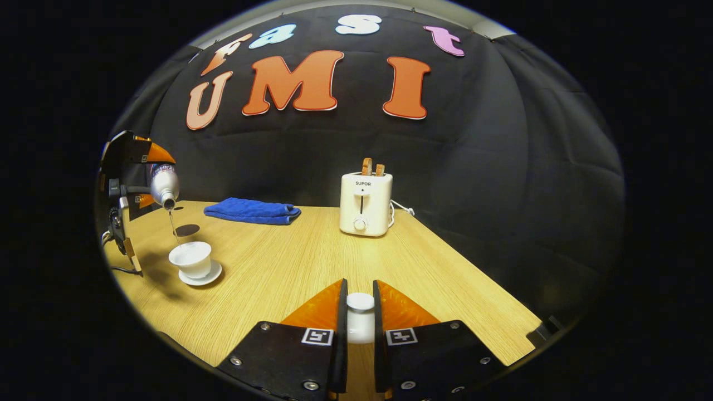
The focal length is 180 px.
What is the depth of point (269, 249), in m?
0.34
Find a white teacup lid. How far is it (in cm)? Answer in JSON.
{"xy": [360, 326], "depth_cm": 8.7}
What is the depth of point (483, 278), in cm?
24.7
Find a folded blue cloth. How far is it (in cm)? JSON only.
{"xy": [252, 211], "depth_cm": 50.8}
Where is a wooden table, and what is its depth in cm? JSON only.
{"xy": [312, 262], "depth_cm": 31.1}
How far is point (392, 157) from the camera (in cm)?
62.3
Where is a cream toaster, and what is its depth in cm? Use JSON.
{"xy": [365, 203], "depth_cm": 42.7}
